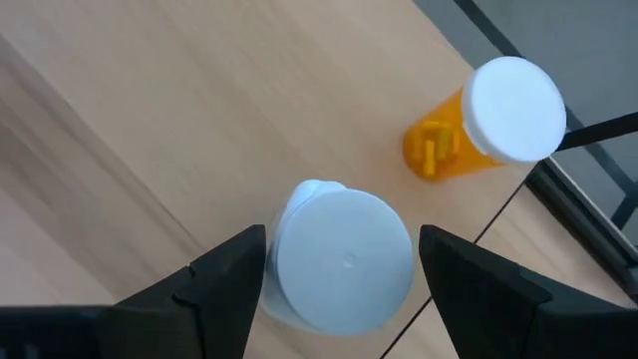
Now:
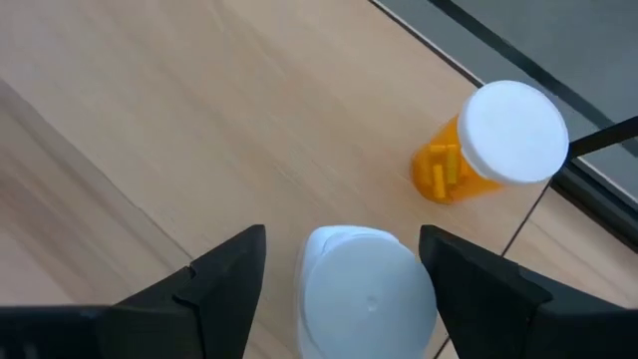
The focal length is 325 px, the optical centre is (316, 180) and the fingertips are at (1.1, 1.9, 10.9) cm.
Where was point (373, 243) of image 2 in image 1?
[360, 200]
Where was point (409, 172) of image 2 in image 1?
[400, 147]
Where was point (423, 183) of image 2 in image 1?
[413, 159]
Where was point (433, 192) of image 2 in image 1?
[422, 168]
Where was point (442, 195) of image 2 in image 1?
[430, 172]
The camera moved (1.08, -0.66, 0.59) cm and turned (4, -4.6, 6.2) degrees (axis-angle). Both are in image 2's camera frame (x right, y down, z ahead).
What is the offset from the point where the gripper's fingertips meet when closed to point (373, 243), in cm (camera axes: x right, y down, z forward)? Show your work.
In image 1: (360, 200)
Lens distortion: small
With the camera's turn undone = (360, 200) rotated by (-4, 4.6, -6.2) degrees = (390, 217)
Parallax in y = 217 - 243 = -26 px
Pixels from centre = 217 - 180 = 37 px
Depth = (focal length * move down - pixels from centre * move ahead) / parallax = (325 * (-0.66) - 37 * 0.59) / (-26) = (-214.5 - 21.83) / (-26) = -236.33 / (-26) = 9.1 cm
Right of the camera = (x - centre x) * depth / focal length = (373 - 316) * 9.1 / 325 = 1.6 cm
Down from the camera = (y - centre y) * depth / focal length = (243 - 180) * 9.1 / 325 = 1.8 cm
Offset = (right, down, depth) - fingertips = (1.6, 1.8, 9.1) - (1.1, 1.9, 10.9) = (0.5, -0.1, -1.8) cm
Between the fingers? yes
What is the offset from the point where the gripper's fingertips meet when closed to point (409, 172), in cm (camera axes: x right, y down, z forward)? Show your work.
In image 1: (400, 147)
Lens distortion: small
With the camera's turn undone = (400, 147) rotated by (-4, 4.6, -6.2) degrees = (425, 159)
Parallax in x = 425 - 409 = 16 px
Pixels from centre = 425 - 316 = 109 px
Depth = (focal length * move right - pixels from centre * move ahead) / parallax = (325 * 1.08 - 109 * 0.59) / 16 = (351 - 64.31) / 16 = 286.69 / 16 = 17.9 cm
Right of the camera = (x - centre x) * depth / focal length = (409 - 316) * 17.9 / 325 = 5.1 cm
Down from the camera = (y - centre y) * depth / focal length = (172 - 180) * 17.9 / 325 = -0.4 cm
Offset = (right, down, depth) - fingertips = (5.1, -0.4, 17.9) - (1.1, 1.9, 10.9) = (4.0, -2.3, 7.0) cm
Between the fingers? no
